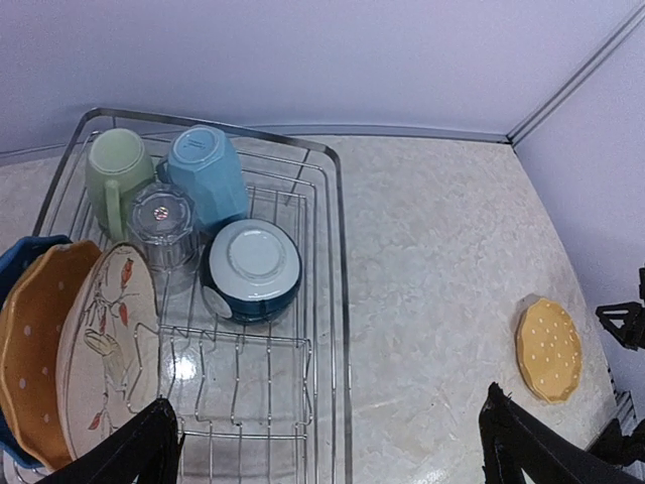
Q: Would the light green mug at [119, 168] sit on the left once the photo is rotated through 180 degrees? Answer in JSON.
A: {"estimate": "no"}
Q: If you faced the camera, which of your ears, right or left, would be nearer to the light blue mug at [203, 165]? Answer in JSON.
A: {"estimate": "right"}
